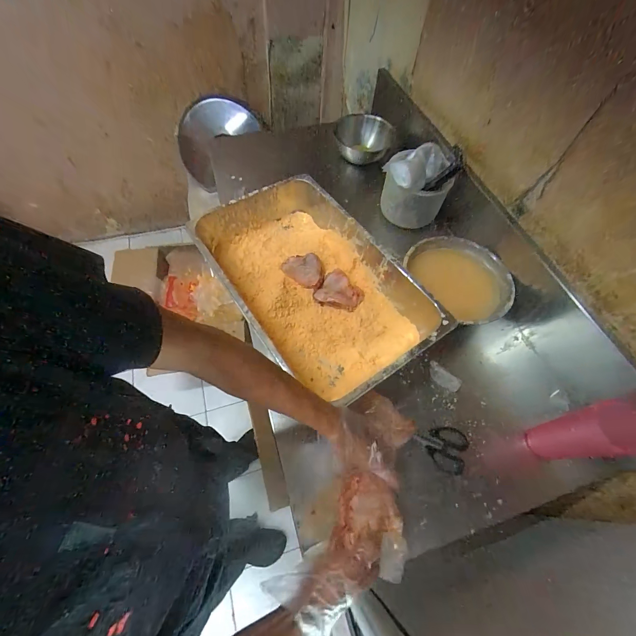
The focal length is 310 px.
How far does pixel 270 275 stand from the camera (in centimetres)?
75.1

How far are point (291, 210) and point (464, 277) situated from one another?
0.477 metres

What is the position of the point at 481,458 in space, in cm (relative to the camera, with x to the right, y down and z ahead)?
(29.9, 25.7, 56.4)

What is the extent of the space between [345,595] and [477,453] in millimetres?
342

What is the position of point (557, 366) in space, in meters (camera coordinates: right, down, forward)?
(0.580, 0.116, 0.745)

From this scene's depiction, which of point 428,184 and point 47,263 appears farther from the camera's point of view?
point 428,184

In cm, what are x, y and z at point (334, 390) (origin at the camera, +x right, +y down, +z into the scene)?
(3.3, 14.4, 61.3)

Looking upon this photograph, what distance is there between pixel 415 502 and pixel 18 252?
0.605 meters

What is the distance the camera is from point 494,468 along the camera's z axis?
1.834ft

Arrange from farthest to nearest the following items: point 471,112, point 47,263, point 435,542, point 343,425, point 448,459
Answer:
point 471,112 > point 448,459 > point 435,542 > point 343,425 > point 47,263

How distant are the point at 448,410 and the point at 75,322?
59.6 centimetres

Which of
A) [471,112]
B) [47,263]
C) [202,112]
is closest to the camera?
[47,263]

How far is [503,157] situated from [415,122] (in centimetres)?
31.9

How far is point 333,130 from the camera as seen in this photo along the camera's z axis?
1.104 meters

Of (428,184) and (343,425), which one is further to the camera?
(428,184)

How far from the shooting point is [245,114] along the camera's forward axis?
1.695 metres

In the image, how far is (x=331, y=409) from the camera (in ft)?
1.507

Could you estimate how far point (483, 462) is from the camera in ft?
1.840

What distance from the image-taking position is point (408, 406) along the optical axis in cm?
59.9

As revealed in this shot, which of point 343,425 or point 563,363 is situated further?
point 563,363

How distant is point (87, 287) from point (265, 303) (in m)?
0.439

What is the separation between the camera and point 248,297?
69.5 cm

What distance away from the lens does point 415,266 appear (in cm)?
75.9
